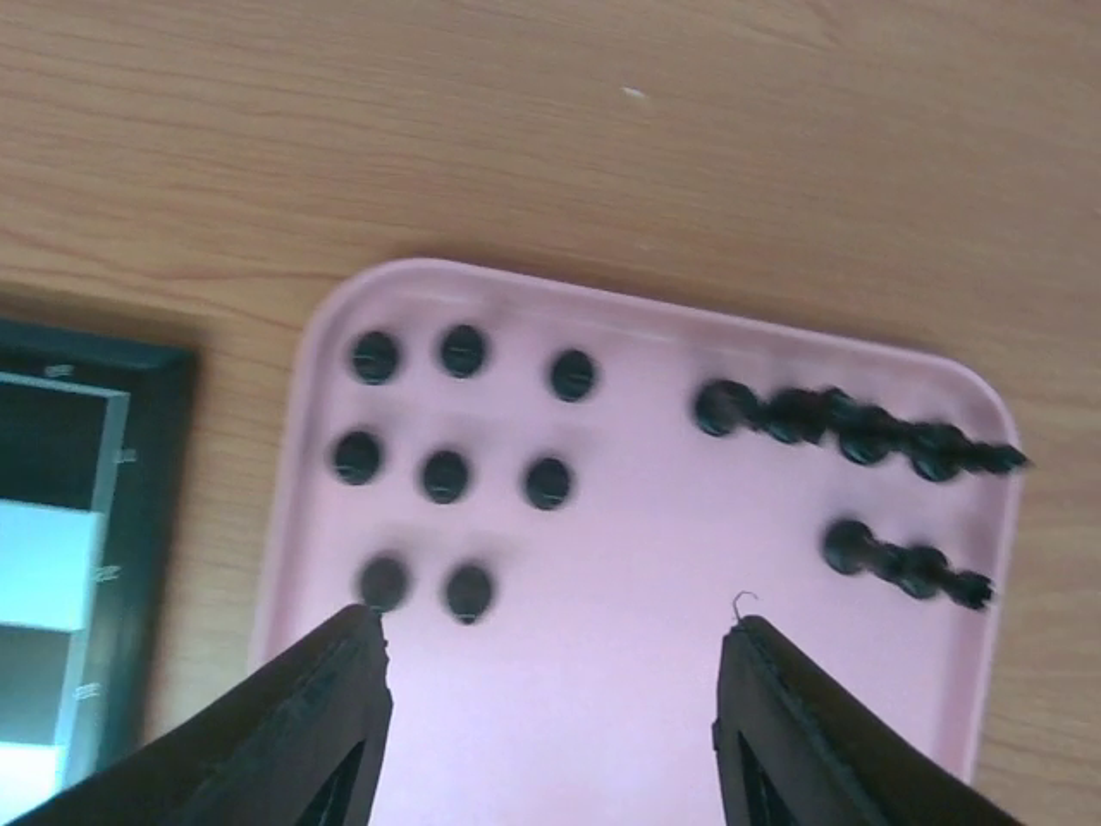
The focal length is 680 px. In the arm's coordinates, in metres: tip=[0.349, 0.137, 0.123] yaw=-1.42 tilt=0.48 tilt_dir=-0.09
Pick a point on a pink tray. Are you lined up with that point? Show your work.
Pink tray: at (563, 709)
Where the gripper would land: (517, 528)
Error right in the picture ≈ 0.015 m
Error up in the picture ≈ -0.056 m
Picture right, in the arm's axes = (cos(yaw), sin(yaw)) = (cos(-1.42), sin(-1.42)) = (0.150, -0.989)
Picture up, in the arm's axes = (-sin(yaw), cos(yaw)) = (0.989, 0.150)
Move = error right · picture right + error up · picture up = 0.015 · (0.150, -0.989) + (-0.056) · (0.989, 0.150) = (-0.053, -0.023) m
New position = tip + move = (0.349, 0.137) + (-0.053, -0.023) = (0.296, 0.114) m
Distance to move = √((-0.053)² + (-0.023)²) = 0.058 m
Lined up (within 0.02 m)? 0.058 ≥ 0.02, so no
